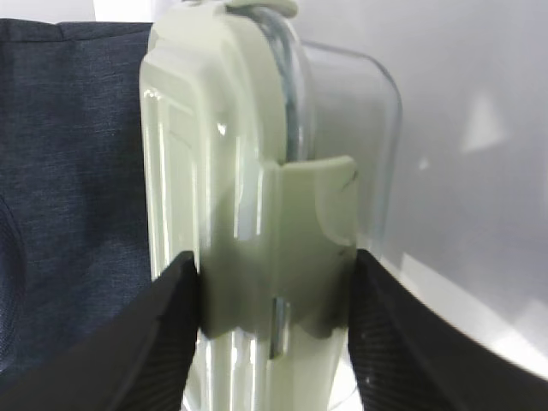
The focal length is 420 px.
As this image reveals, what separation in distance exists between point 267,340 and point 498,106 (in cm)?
7.7

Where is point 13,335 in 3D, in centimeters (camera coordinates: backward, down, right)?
(-19.8, 6.8, -12.3)

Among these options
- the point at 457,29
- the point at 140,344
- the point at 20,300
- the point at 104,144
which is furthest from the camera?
the point at 104,144

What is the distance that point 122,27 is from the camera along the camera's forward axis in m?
0.279

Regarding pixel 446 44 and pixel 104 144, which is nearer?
pixel 446 44

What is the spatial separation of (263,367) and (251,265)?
0.028 metres

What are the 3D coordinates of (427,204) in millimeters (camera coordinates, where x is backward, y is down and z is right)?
(-121, 4, 43)

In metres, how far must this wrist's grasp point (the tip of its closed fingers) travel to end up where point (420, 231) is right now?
0.046

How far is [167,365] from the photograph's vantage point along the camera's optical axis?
0.282 ft

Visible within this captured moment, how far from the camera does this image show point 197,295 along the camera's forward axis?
0.109 metres

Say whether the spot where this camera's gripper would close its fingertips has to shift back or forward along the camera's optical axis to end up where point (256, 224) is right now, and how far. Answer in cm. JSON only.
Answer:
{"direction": "back", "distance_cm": 2.9}

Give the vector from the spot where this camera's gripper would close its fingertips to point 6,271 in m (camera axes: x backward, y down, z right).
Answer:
(-0.076, 0.013, -0.124)

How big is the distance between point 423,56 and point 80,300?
24.6 cm

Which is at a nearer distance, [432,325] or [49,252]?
[432,325]

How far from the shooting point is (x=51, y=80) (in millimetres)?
260

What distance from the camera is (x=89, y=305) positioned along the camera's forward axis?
26.9cm

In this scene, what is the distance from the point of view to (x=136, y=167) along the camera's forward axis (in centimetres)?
26.4

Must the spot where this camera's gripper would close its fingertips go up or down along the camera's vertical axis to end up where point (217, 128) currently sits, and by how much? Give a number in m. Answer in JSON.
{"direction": "up", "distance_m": 0.039}

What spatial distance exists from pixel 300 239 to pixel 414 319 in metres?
0.028

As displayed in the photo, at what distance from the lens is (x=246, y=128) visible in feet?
0.292

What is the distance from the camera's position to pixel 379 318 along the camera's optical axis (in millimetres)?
90

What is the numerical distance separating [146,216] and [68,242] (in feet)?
0.153

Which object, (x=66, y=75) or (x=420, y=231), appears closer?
(x=420, y=231)

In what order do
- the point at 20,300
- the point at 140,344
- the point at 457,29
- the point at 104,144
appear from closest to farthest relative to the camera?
the point at 140,344 < the point at 457,29 < the point at 20,300 < the point at 104,144

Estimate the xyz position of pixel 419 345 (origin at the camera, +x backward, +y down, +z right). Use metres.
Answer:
(-0.074, 0.027, 0.025)

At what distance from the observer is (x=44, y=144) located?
25.2 centimetres

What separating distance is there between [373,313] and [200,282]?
0.145 feet
